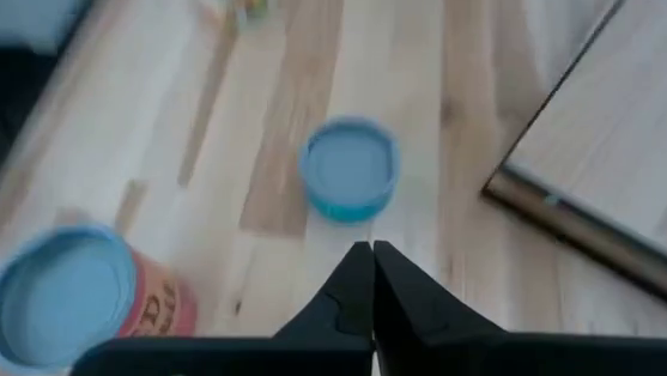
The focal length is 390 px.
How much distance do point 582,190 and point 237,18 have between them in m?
0.30

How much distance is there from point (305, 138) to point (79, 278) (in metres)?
0.18

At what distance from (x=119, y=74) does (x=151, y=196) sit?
129mm

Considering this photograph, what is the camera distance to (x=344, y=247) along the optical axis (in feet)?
0.84

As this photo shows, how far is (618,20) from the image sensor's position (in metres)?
0.28

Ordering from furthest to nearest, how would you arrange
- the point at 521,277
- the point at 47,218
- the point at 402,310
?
the point at 47,218 → the point at 521,277 → the point at 402,310

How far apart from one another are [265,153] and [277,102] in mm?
50

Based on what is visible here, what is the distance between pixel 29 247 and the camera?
0.553ft

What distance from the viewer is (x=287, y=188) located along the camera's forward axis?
276 millimetres

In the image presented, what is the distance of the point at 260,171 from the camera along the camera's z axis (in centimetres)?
28.3

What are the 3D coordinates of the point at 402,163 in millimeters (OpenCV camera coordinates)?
(51, -18, 284)

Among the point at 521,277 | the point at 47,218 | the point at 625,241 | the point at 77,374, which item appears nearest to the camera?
the point at 77,374

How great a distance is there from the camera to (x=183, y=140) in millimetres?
297

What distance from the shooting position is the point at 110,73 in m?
0.33

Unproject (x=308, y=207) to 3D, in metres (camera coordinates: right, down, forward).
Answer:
(-0.017, 0.014, 0.269)

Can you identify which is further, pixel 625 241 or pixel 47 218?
pixel 47 218

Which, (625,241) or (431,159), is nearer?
(625,241)

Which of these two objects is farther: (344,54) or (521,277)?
(344,54)

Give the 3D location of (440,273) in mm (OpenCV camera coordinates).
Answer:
(68, 55, 245)

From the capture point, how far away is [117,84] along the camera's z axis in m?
0.33

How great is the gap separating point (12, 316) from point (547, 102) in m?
0.31

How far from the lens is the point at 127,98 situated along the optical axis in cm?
31.7

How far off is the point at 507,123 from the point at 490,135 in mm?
18
